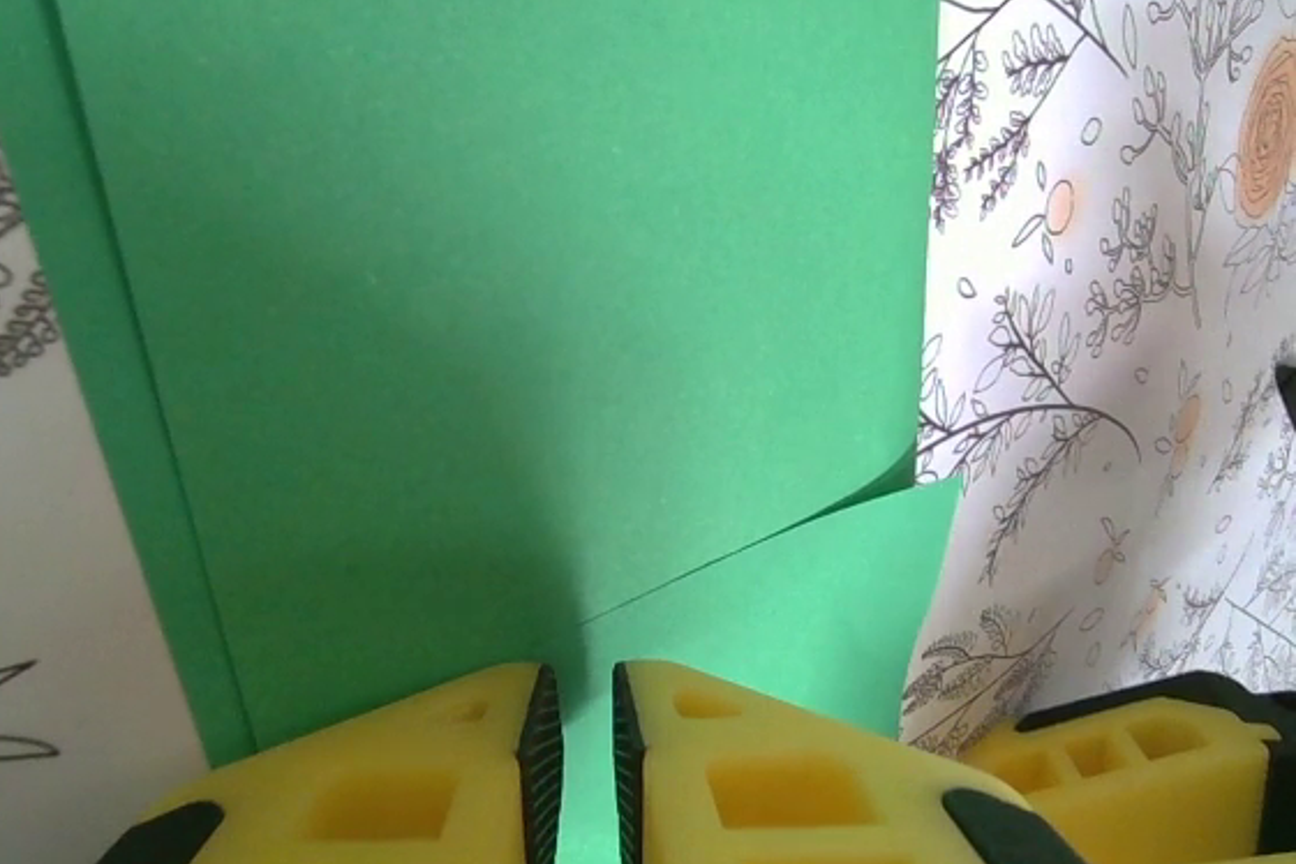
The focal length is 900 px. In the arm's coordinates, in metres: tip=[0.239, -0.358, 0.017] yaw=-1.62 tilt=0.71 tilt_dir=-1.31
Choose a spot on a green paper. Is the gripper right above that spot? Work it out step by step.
Green paper: pixel (514, 125)
Where the gripper would land: (564, 685)
Offset right in the picture ~ -0.005 m
Offset up in the picture ~ 0.058 m
Picture right, in the arm's axes = (cos(yaw), sin(yaw)) = (cos(-1.62), sin(-1.62)) = (-0.049, -0.999)
Picture up, in the arm's axes = (-sin(yaw), cos(yaw)) = (0.999, -0.049)
Move = offset right * picture right + offset up * picture up = -0.005 * (-0.049, -0.999) + 0.058 * (0.999, -0.049) = (0.058, 0.002) m
Goal = tip + move = (0.239, -0.358) + (0.058, 0.002) = (0.297, -0.356) m
Length of the move = sqrt(0.058**2 + 0.002**2) = 0.058 m
Lined up (within 0.02 m)? 0.058 >= 0.02, so no
